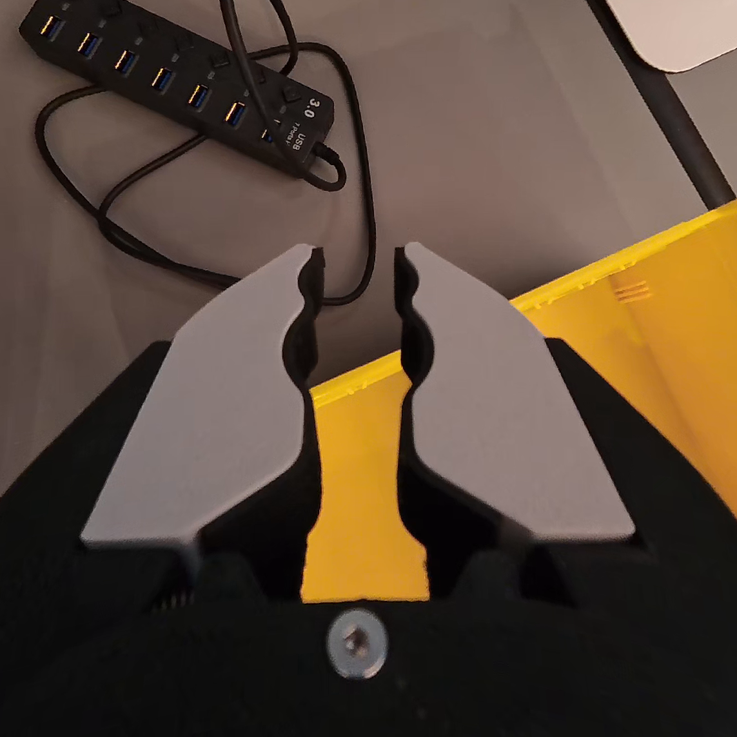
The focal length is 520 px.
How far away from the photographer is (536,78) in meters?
0.312

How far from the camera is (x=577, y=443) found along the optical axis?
7.9 cm

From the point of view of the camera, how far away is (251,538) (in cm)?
7.3

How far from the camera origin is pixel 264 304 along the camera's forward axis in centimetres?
10.4

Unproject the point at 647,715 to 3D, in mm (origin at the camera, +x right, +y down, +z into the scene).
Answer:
(25, 29, 52)

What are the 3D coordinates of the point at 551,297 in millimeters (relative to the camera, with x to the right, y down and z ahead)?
(77, -32, 214)

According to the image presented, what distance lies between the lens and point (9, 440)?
0.282 metres

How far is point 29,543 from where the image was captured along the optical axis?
0.221 ft

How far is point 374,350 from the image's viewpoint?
303 mm

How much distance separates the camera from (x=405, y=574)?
307 millimetres

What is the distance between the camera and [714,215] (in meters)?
0.225
